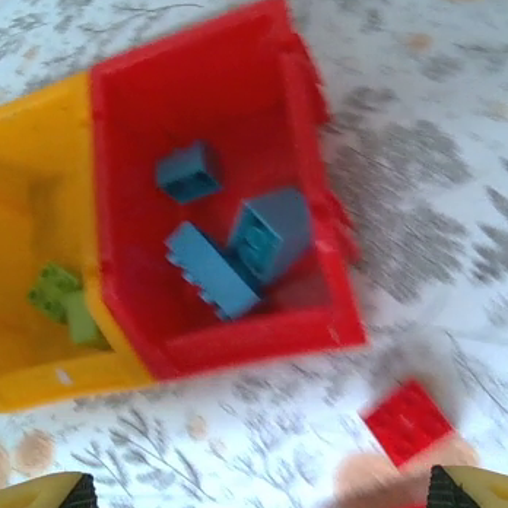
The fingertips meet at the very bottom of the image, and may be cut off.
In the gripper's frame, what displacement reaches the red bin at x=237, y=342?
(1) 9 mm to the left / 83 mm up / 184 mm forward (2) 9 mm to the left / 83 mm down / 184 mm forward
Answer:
(2)
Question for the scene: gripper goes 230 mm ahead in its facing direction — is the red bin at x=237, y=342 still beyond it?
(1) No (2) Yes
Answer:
(1)
